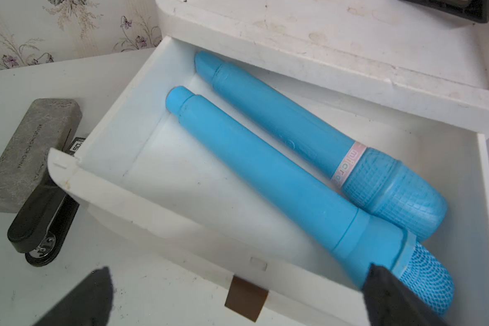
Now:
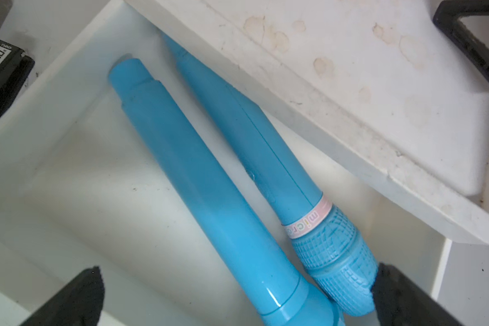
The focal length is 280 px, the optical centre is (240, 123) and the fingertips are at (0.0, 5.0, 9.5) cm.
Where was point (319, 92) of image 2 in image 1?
[316, 44]
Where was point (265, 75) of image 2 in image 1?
[274, 42]
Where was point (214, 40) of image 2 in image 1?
[234, 32]
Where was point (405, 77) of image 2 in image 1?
[385, 31]
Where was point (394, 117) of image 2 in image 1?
[385, 54]
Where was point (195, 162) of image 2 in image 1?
[241, 141]
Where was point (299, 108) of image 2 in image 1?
[305, 55]
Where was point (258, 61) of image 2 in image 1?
[267, 36]
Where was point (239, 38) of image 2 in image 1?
[250, 28]
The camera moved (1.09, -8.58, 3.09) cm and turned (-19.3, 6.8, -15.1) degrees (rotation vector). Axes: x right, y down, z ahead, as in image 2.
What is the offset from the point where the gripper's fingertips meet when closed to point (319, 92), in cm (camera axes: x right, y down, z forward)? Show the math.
Same point in image 1: (316, 44)
Lens distortion: small
With the camera's turn undone = (316, 44) rotated by (19.3, -6.8, 15.1) degrees = (324, -45)
Disparity in y = -45 - 92 = -137 px
Pixels from centre = -45 - 123 = -168 px
Depth = (focal length × move down - pixels from centre × move ahead) / disparity = (280 × (-8.58) - (-168) × 3.09) / (-137) = (-2402.4 - (-519.12)) / (-137) = -1883.28 / (-137) = 13.7 cm
Right of the camera = (x - centre x) × depth / focal length = (319 - 240) × 13.7 / 280 = 3.9 cm
Down from the camera = (y - centre y) × depth / focal length = (92 - 123) × 13.7 / 280 = -1.5 cm
From the fingertips = (right, down, depth) - fingertips = (3.9, -1.5, 13.7) - (0.0, 5.0, 9.5) = (3.9, -6.5, 4.2) cm
Is that point where the fingertips would close? no
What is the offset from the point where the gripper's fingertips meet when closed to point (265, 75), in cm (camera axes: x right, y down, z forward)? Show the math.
Same point in image 1: (274, 42)
Lens distortion: small
With the camera's turn undone = (274, 42) rotated by (19.3, -6.8, 15.1) degrees = (280, -63)
Disparity in y = -63 - 75 = -138 px
Pixels from centre = -63 - 123 = -186 px
Depth = (focal length × move down - pixels from centre × move ahead) / disparity = (280 × (-8.58) - (-186) × 3.09) / (-138) = (-2402.4 - (-574.74)) / (-138) = -1827.66 / (-138) = 13.2 cm
Right of the camera ≈ 1.2 cm
Down from the camera ≈ -2.1 cm
From the fingertips = (right, down, depth) - fingertips = (1.2, -2.1, 13.2) - (0.0, 5.0, 9.5) = (1.2, -7.1, 3.7) cm
Is that point where the fingertips would close? no
